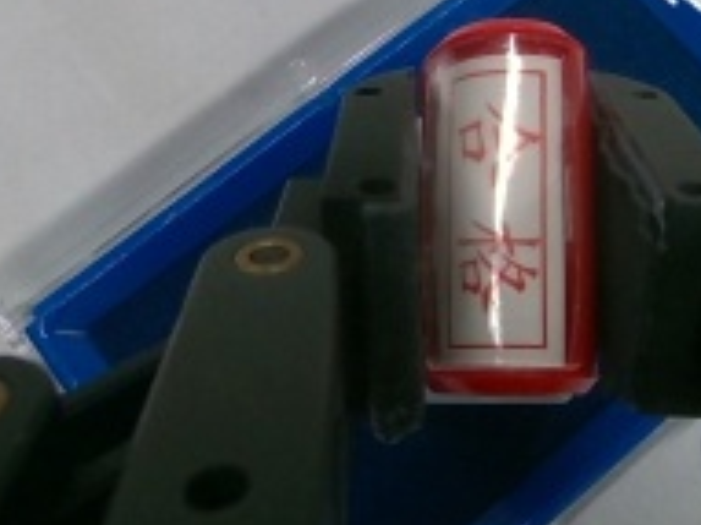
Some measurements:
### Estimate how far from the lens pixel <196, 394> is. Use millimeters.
64 millimeters from the camera.

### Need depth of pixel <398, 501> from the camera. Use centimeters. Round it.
Roughly 13 centimeters.

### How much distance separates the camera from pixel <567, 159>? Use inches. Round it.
4 inches or so.

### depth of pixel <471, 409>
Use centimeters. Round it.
13 centimeters, roughly.

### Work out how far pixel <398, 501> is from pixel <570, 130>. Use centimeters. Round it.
approx 7 centimeters

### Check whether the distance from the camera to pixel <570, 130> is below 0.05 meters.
no

